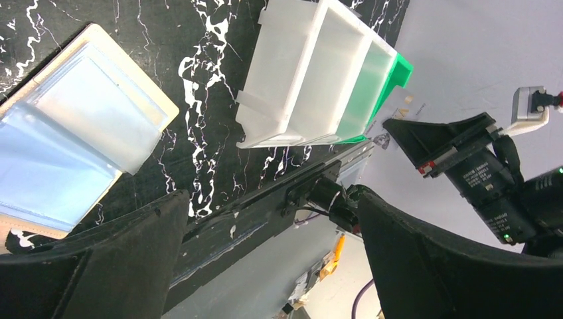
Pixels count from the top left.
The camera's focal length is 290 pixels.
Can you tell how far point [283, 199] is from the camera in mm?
about 560 millimeters
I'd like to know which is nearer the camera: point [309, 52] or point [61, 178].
point [61, 178]
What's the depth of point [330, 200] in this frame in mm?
about 574 millimeters
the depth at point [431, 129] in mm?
about 366 millimeters
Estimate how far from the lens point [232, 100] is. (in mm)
about 342 millimeters
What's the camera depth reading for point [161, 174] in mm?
about 312 millimeters
